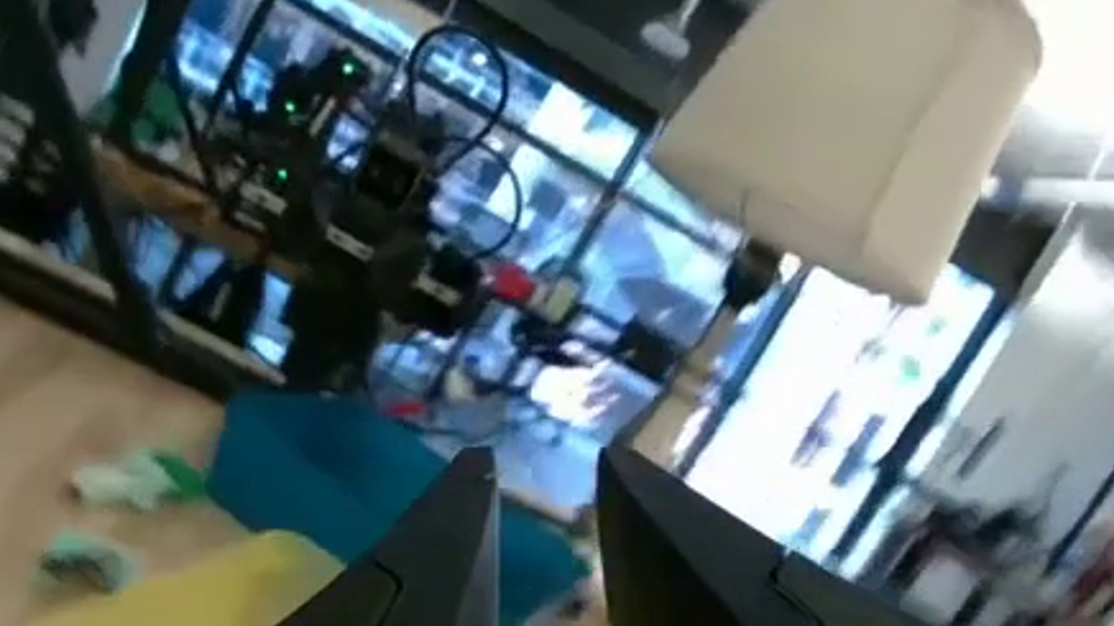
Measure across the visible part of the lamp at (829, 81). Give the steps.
True size ≈ 20.0 cm
Opposite edges: (739, 36), (990, 162)
Size in pixels = √((990 - 739)² + (162 - 36)²) = 281 px
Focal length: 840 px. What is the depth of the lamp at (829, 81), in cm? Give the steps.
Distance from the camera = focal length × true size / size in pixels = 840 × 20.0 / 281 = 59.8 cm
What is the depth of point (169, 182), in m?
1.744
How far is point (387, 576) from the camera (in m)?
0.071
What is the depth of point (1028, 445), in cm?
396.8
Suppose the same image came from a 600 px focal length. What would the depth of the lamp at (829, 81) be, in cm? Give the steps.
Distance from the camera = focal length × true size / size in pixels = 600 × 20.0 / 281 = 42.7 cm
